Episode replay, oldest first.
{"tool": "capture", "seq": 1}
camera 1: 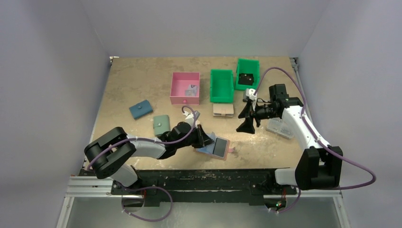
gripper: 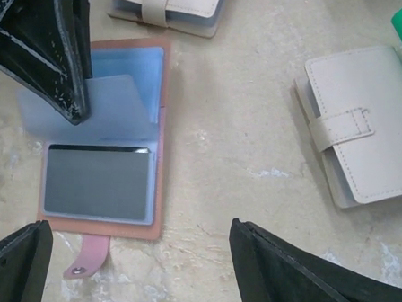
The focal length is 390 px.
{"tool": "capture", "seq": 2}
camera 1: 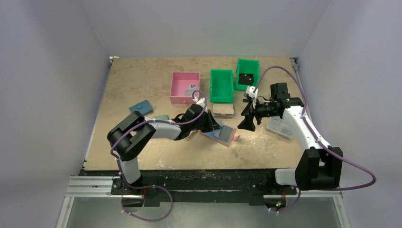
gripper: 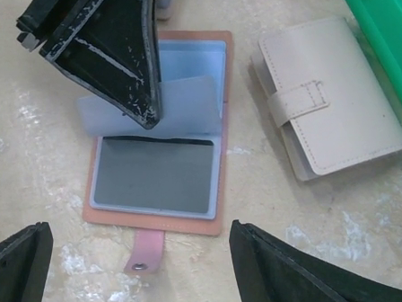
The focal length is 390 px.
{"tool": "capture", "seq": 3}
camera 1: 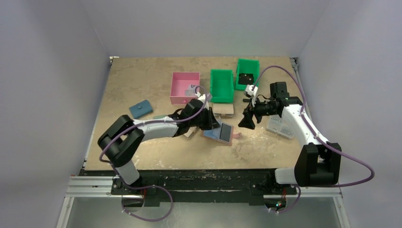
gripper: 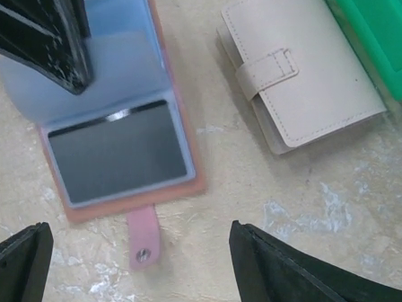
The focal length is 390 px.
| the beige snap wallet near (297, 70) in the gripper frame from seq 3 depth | 25.5 cm. |
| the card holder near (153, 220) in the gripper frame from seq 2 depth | 29.3 cm. |
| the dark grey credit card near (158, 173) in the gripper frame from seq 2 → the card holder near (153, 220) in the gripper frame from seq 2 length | 3.6 cm. |
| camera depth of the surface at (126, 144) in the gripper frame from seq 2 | 30.5 cm. |
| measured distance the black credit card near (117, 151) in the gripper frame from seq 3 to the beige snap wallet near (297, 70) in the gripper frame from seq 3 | 12.6 cm. |
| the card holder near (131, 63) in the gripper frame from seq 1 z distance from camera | 30.6 cm. |
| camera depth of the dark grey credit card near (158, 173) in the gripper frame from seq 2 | 30.0 cm. |
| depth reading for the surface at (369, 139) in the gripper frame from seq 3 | 27.8 cm. |
